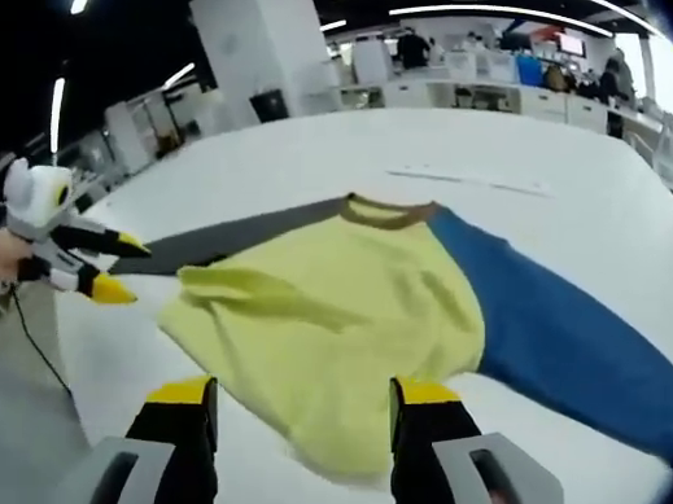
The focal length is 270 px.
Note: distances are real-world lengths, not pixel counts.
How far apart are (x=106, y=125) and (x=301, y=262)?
6.239m

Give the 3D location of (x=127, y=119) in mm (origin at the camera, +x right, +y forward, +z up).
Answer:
(-4241, 4027, 2868)

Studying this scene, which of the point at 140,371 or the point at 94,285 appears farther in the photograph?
the point at 140,371

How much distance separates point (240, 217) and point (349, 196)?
0.611 ft

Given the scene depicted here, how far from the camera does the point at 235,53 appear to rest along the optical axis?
7.663 feet

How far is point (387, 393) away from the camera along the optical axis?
0.169 meters

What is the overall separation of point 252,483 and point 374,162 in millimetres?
523

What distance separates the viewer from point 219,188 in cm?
60.0

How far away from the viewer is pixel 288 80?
239.1 centimetres

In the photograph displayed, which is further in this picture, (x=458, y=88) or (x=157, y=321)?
(x=458, y=88)

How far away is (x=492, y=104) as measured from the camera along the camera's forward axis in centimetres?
324.6

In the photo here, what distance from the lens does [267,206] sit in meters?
0.452

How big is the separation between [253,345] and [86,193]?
19.007ft

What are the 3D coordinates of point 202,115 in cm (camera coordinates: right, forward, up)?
(-169.6, 299.1, 182.4)

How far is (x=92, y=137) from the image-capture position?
11.446 feet

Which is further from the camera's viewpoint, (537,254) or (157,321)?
(157,321)

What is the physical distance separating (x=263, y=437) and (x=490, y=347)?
0.179 m

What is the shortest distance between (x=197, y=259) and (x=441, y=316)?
0.327 metres

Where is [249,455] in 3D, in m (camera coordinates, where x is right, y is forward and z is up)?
(-0.056, 0.146, -0.143)

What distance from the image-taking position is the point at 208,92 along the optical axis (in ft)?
9.299

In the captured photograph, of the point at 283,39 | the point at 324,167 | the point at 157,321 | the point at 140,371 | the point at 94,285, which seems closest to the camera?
the point at 94,285

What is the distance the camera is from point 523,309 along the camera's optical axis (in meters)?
0.194

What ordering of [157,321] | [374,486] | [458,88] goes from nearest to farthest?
1. [374,486]
2. [157,321]
3. [458,88]
